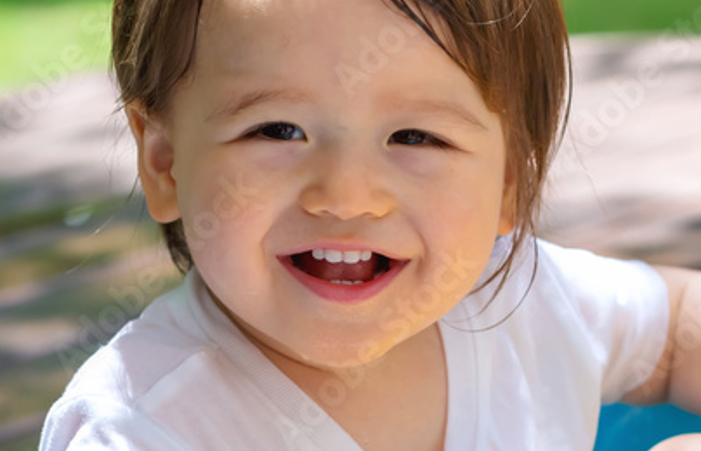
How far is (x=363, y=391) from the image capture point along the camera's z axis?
131cm

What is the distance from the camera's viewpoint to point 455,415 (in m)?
1.32

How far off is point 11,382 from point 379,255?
1094 millimetres

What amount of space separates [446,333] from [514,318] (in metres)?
0.08

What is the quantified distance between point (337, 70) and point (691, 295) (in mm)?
521

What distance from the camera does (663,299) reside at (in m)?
1.47

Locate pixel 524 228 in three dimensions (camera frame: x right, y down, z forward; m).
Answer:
(0.15, 0.00, 1.35)

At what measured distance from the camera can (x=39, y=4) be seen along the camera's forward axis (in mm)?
7889

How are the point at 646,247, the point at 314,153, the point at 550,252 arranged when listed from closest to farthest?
1. the point at 314,153
2. the point at 550,252
3. the point at 646,247

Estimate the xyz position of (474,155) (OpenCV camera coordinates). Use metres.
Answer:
(0.09, -0.05, 1.17)

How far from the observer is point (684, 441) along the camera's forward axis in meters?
1.38

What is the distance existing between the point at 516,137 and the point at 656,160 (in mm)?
1763

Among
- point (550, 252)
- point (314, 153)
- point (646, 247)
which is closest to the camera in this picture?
point (314, 153)

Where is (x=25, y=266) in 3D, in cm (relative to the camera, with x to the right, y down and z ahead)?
(-51, 7, 262)

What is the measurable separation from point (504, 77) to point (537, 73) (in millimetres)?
51

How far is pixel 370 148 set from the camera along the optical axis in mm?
1123

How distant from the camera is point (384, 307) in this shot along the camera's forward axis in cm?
116

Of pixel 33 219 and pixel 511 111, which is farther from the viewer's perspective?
pixel 33 219

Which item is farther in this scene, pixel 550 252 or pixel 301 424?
pixel 550 252

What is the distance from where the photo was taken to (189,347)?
4.08 ft

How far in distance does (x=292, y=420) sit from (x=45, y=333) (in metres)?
1.15

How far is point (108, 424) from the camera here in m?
1.15

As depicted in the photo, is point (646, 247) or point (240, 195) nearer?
point (240, 195)
